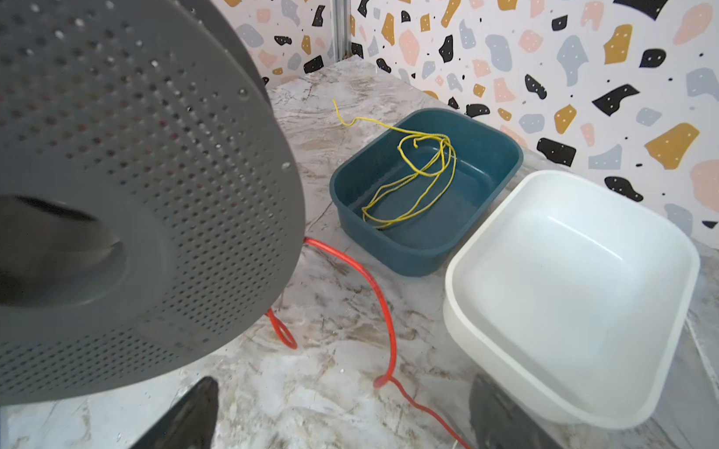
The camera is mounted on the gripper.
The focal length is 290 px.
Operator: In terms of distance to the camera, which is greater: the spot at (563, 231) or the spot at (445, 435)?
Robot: the spot at (563, 231)
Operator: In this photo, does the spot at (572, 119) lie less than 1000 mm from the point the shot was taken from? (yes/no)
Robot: yes
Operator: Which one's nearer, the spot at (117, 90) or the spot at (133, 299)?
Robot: the spot at (117, 90)
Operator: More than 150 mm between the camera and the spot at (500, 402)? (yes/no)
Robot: no
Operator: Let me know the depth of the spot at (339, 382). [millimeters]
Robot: 281 mm
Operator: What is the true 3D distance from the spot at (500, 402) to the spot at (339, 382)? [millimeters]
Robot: 229 mm
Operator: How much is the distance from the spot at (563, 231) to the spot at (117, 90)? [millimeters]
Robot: 448 mm
